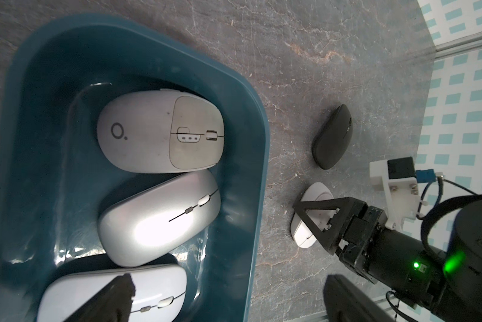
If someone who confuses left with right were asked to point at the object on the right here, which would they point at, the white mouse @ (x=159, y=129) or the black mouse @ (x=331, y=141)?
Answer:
the white mouse
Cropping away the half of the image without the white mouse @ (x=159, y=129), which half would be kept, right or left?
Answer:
left
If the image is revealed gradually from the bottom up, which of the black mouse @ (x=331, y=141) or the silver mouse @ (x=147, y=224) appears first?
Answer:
the silver mouse
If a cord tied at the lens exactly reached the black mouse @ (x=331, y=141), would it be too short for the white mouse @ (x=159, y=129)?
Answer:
no
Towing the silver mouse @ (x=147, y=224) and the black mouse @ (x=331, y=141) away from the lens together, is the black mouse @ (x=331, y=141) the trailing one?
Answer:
no
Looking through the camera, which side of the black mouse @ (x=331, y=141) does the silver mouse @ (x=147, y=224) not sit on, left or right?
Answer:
right
